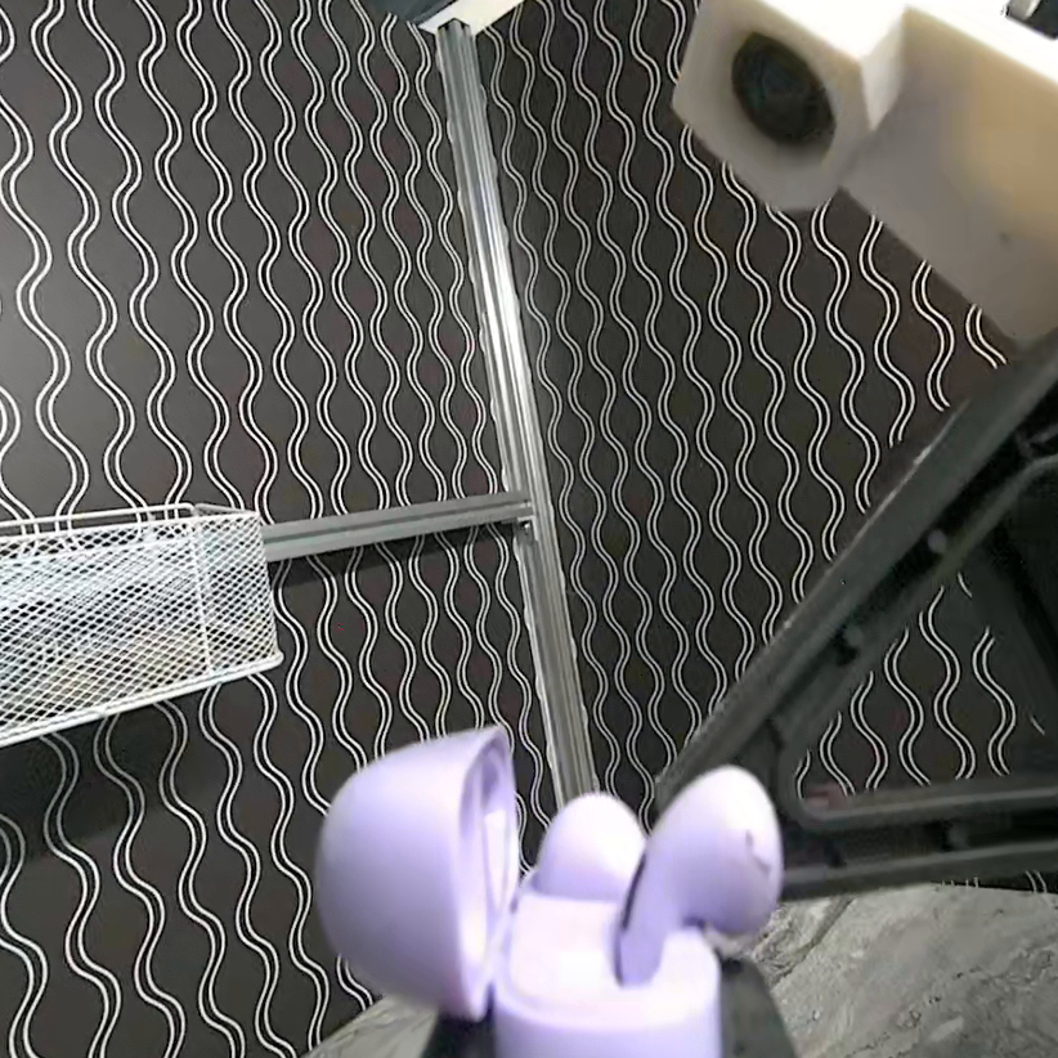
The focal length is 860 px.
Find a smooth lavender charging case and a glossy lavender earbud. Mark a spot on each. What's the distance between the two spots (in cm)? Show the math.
Smooth lavender charging case: pixel (475, 944), depth ≈ 7.4 cm
Glossy lavender earbud: pixel (705, 879), depth ≈ 8.4 cm
Difference in the image plane ≈ 2.1 cm
Depth difference = 8.4 − 7.4 = 1.0 cm
Distance = √(difference in the image plane² + depth difference²) = √(2.1² + 1.0²) = 2.3 cm
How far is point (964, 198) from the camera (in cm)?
13.2
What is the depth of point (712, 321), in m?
0.91
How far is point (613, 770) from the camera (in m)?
1.06
